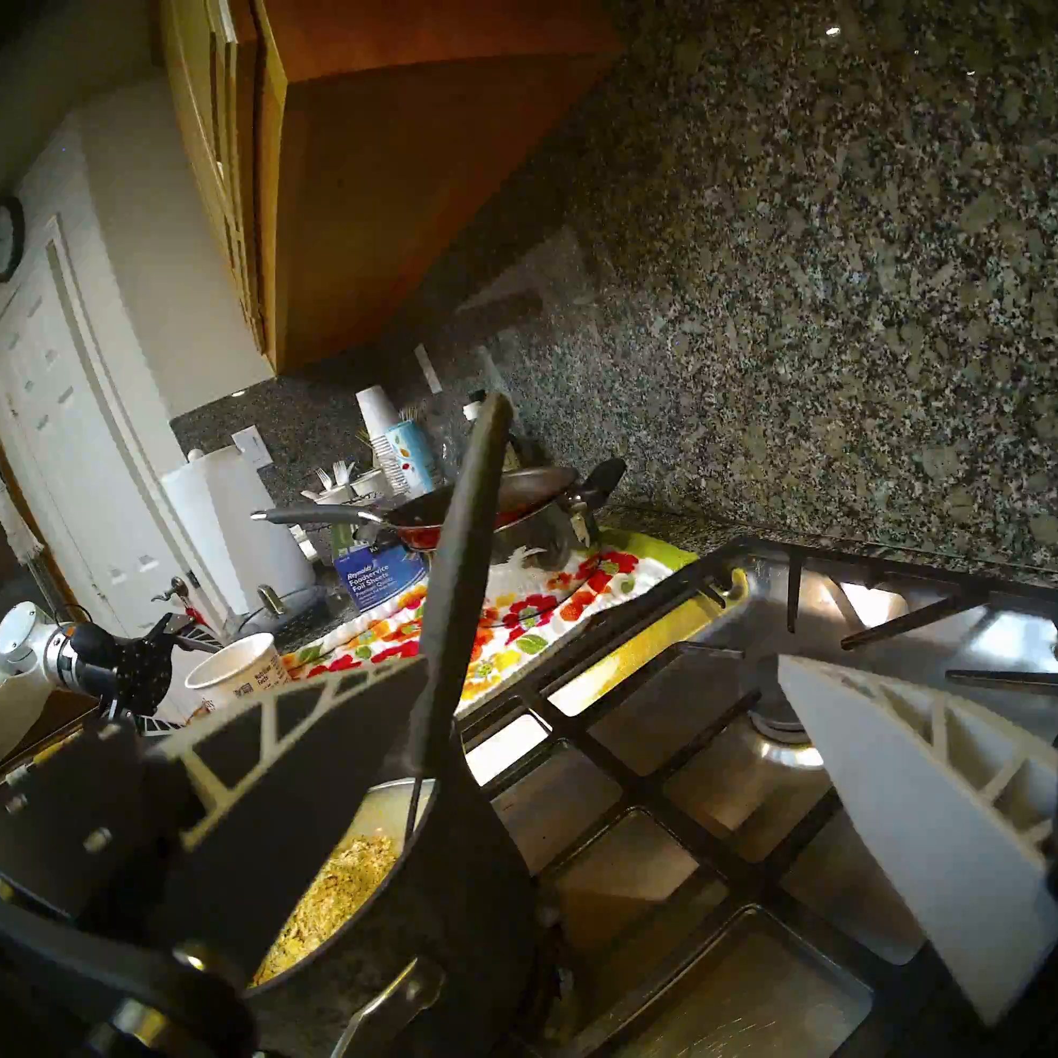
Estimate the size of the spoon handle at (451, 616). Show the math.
Physical size ≈ 12.3 cm
Endpoints: (423, 777), (490, 395)
Apparent size = sqrt((490 - 423)^2 + (777 - 395)^2) = 388 px
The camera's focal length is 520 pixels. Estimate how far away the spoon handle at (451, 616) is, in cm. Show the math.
Depth = focal length * physical size / apparent size = 520 * 12.3 / 388 = 16.5 cm
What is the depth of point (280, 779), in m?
0.063
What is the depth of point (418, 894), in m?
0.136
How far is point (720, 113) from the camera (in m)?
0.353
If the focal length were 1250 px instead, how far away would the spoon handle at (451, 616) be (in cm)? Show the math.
Depth = focal length * physical size / apparent size = 1250 * 12.3 / 388 = 39.6 cm
